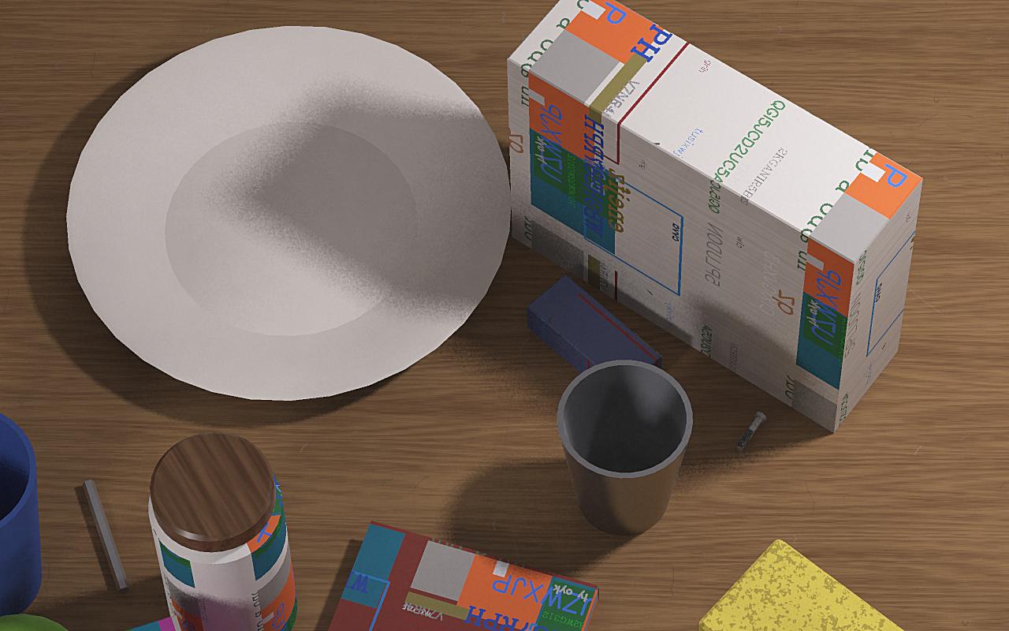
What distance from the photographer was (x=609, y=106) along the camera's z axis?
1786mm

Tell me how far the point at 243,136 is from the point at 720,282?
295 mm

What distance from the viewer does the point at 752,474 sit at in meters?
1.867

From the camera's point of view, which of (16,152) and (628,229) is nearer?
(628,229)

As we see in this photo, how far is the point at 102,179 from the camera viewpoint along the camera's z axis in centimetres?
194.5

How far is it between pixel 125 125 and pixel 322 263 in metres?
0.133

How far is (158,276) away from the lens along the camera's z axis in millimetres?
1926

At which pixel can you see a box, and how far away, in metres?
(709, 205), 1.783 metres

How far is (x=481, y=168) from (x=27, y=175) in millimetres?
245

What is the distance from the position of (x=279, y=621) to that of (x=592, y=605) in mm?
155

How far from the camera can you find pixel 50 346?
1.913 metres

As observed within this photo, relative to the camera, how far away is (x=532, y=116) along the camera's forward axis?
6.001 feet

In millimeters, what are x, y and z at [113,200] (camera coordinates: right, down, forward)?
(-207, -61, 1942)

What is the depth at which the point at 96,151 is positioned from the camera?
1.950m

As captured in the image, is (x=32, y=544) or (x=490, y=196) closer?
(x=32, y=544)

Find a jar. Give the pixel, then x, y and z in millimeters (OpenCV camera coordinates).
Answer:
(222, 536), at (-131, 102, 1702)

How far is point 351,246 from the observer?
1937 mm

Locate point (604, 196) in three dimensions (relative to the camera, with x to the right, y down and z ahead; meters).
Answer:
(0.050, -0.060, 1.844)
